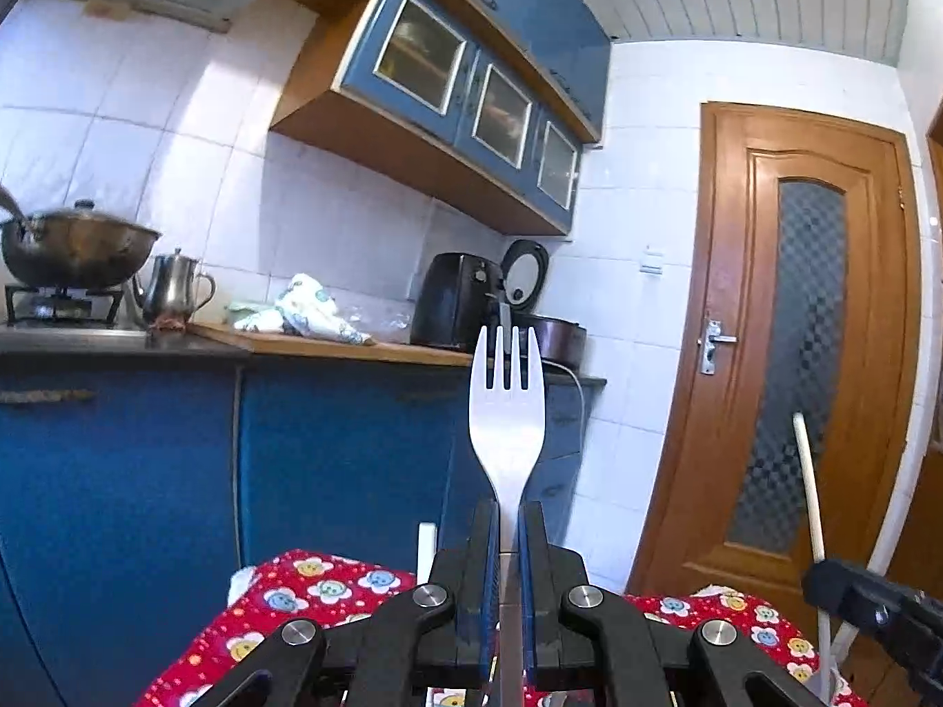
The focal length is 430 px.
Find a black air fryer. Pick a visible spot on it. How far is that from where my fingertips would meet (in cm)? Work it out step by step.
Where the fingertips would meet: pixel (511, 513), depth ≈ 13.1 cm
Black air fryer: pixel (461, 289), depth ≈ 111.2 cm
Forward = object depth − fingertip depth = 111.2 − 13.1 = 98.1 cm
Right of the fingertips ≈ -13.5 cm
Down from the fingertips ≈ -33.7 cm
Total distance = √(forward² + right² + down²) = √(98.1² + (-13.5)² + (-33.7)²) = 104.6 cm
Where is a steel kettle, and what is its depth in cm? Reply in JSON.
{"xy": [170, 295], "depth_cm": 63.7}
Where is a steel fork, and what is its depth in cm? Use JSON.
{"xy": [504, 416], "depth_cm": 14.2}
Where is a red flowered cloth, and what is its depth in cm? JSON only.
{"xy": [335, 591], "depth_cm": 35.2}
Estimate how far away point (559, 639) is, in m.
0.071
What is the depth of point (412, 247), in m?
1.311
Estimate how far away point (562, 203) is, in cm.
146.7
